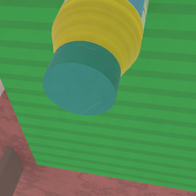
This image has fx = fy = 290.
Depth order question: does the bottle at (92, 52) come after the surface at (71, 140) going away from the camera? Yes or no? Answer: no
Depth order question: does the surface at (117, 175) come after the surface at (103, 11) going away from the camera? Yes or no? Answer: yes
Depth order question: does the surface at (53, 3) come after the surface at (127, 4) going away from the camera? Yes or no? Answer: yes
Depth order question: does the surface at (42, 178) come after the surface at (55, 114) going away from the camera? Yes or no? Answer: yes
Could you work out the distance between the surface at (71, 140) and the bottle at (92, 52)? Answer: My estimate is 243 mm.
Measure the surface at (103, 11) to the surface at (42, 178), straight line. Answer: Best guess: 2268 mm.
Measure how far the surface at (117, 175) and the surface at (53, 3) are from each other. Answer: Close to 248 mm.
